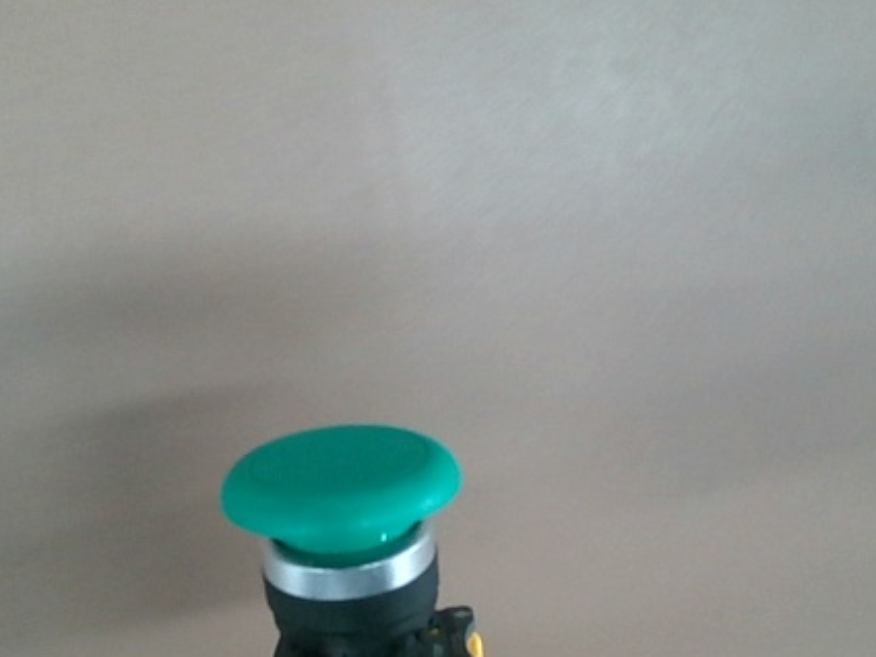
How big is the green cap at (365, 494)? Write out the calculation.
True size ≈ 3.8 cm
Edges: (222, 494), (455, 494)
Apparent size = 455 - 222 = 233 px
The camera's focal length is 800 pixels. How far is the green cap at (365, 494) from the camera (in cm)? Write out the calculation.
Depth = focal length · true size / apparent size = 800 · 3.8 / 233 = 13.0 cm
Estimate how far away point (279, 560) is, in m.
0.128
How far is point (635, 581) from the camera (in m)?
0.330
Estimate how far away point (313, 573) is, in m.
0.125
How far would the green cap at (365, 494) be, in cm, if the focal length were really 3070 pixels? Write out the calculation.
Depth = focal length · true size / apparent size = 3070 · 3.8 / 233 = 50.1 cm
